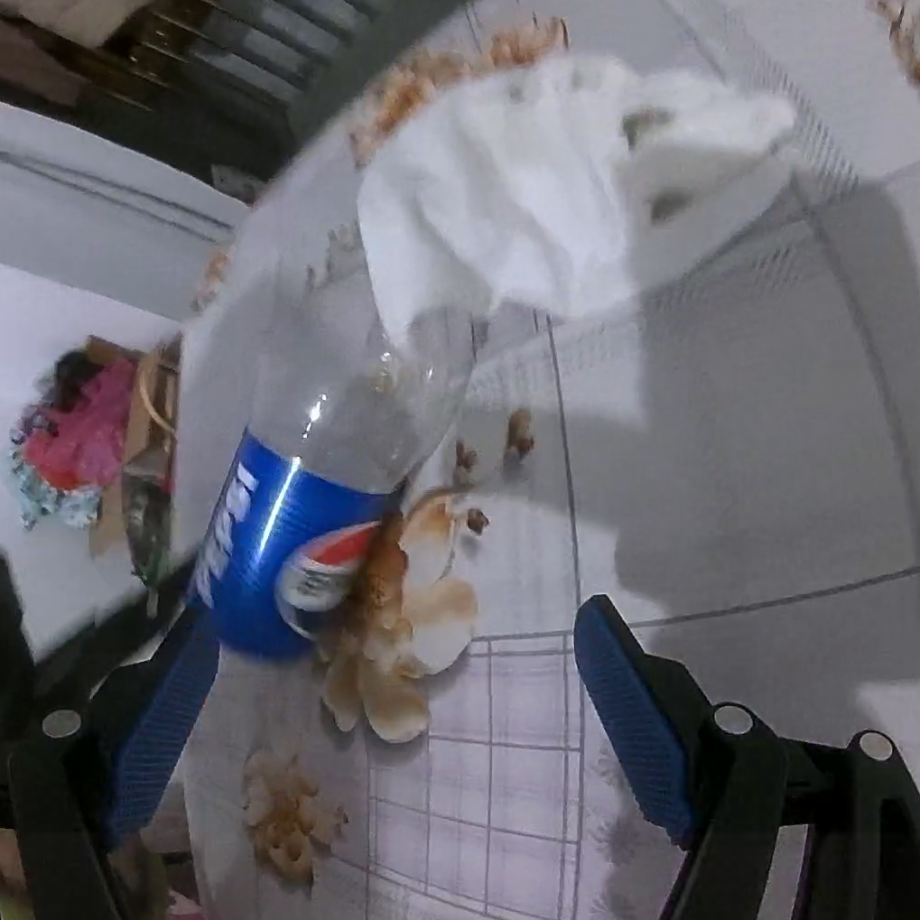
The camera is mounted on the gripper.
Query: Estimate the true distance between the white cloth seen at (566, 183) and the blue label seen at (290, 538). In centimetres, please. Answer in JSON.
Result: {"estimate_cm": 16.0}
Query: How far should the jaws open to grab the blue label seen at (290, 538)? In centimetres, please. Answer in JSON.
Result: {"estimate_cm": 6.0}
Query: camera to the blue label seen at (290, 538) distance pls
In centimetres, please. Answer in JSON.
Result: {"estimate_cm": 19.9}
